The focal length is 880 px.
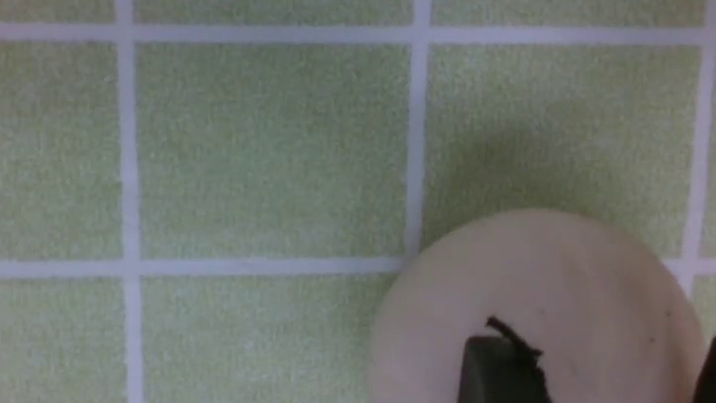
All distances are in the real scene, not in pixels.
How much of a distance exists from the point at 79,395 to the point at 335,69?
0.232 feet

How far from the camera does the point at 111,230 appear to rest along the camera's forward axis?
0.465 ft

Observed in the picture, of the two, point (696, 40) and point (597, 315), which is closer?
point (597, 315)

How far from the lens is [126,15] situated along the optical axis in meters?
0.134

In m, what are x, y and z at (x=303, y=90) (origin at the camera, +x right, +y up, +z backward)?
(-0.009, 0.018, -0.141)

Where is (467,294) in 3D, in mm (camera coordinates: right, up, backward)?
(16, -13, -128)

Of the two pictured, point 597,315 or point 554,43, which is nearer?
point 597,315

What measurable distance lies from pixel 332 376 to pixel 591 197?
54 mm

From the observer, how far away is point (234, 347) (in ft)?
0.493

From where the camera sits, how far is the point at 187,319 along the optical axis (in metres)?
0.148

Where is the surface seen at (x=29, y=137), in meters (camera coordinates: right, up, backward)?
(-0.052, 0.010, -0.136)

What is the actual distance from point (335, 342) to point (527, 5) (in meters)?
0.064

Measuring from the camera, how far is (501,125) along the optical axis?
0.484 ft

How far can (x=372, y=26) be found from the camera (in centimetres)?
14.0

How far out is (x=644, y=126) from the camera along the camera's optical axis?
0.151 m

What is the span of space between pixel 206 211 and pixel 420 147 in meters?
0.037

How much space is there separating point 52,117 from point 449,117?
0.064m

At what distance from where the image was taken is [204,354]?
0.150 meters

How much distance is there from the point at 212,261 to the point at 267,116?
1.04 inches

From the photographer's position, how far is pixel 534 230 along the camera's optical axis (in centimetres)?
13.2
